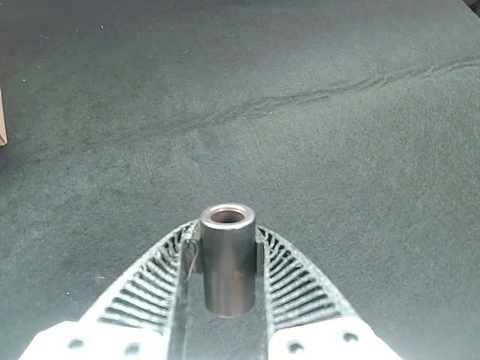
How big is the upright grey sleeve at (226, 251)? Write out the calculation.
Physical size ~ 4.2 cm
Opposite edges: (226, 204), (226, 317)
Size in pixels = 317 - 204 = 113 px
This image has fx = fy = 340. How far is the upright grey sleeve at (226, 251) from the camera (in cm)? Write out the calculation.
Distance from the camera = focal length * physical size / size in pixels = 340 * 4.2 / 113 = 12.6 cm
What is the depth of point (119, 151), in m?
0.282
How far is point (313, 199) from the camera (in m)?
0.284
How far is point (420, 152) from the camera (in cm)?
32.4
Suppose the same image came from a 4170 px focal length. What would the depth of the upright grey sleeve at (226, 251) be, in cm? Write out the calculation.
Distance from the camera = focal length * physical size / size in pixels = 4170 * 4.2 / 113 = 155.0 cm
